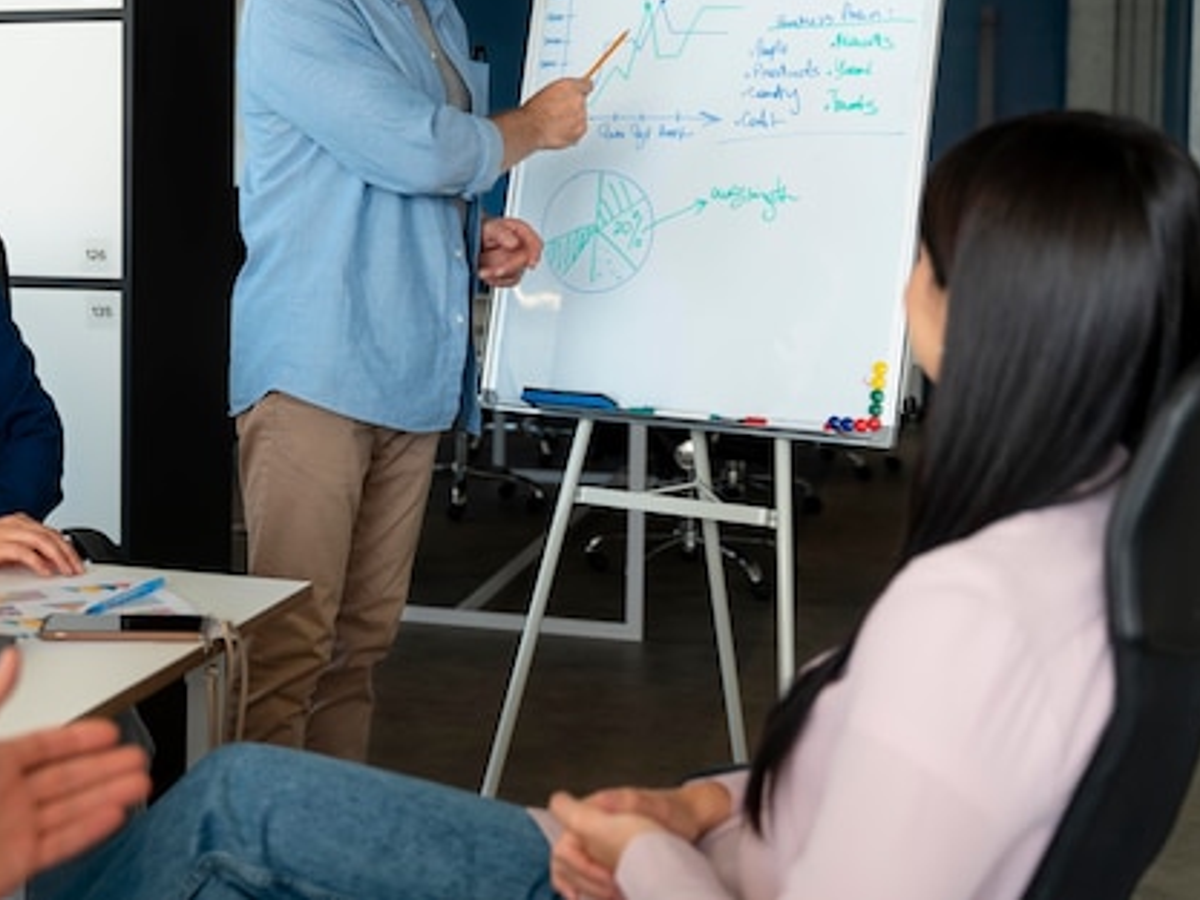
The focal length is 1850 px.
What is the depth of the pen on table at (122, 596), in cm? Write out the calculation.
Endpoints: (82, 614), (164, 581)
Real size: about 9.8 cm
Size in the image = sqrt((164 - 82)^2 + (614 - 581)^2) = 88 px
Distance from the camera = focal length * real size / size in the image = 1850 * 9.8 / 88 = 206.0 cm
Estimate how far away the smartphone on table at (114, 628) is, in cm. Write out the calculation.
Endpoints: (40, 626), (211, 626)
Real size: about 17.5 cm
Size in the image = 211 - 40 = 171 px
Distance from the camera = focal length * real size / size in the image = 1850 * 17.5 / 171 = 189.3 cm
